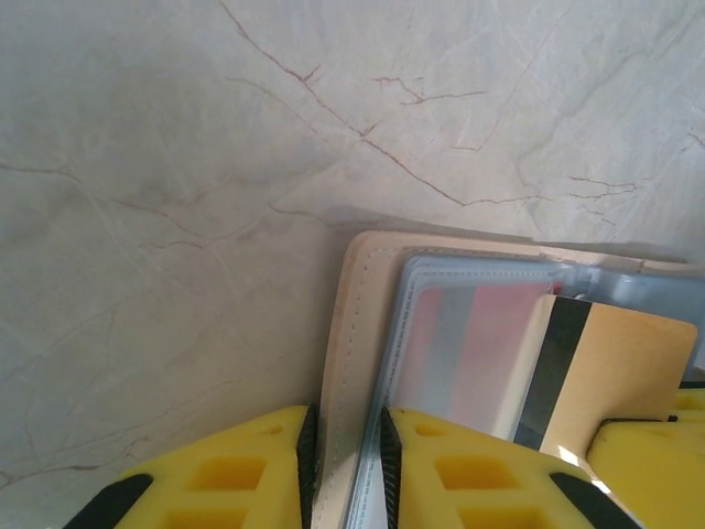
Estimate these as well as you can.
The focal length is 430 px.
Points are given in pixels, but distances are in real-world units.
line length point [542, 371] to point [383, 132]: 80 mm
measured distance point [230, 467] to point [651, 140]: 138 mm
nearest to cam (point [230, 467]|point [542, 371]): point [230, 467]
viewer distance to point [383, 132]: 82 mm
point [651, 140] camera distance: 124 mm
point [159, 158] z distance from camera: 65 mm
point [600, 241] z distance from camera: 127 mm
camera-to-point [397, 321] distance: 85 mm
